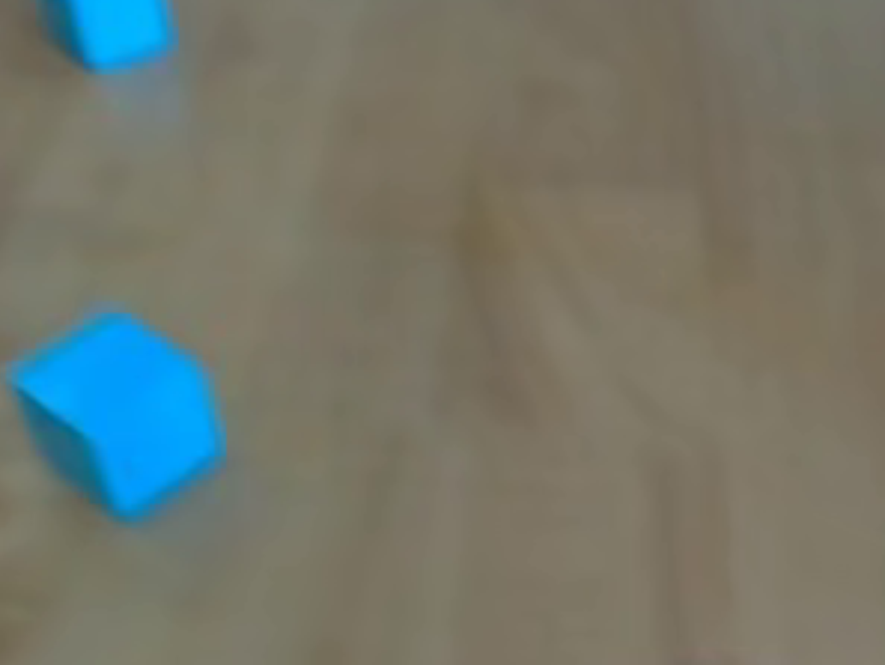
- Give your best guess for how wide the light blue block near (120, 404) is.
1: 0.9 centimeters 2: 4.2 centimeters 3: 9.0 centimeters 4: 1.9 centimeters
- 2
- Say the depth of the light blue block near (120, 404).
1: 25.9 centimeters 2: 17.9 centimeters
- 1
